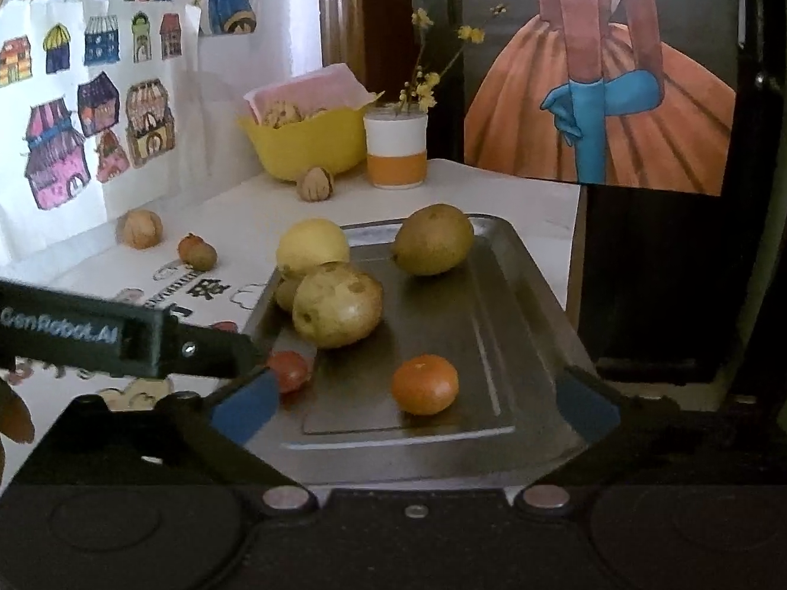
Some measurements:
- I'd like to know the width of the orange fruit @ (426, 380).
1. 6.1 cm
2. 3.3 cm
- 2.
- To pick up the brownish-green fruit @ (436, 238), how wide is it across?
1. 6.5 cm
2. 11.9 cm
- 1.
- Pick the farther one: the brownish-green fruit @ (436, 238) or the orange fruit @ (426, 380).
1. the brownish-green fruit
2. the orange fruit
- 1.
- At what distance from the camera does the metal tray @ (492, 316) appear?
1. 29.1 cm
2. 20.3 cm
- 1.
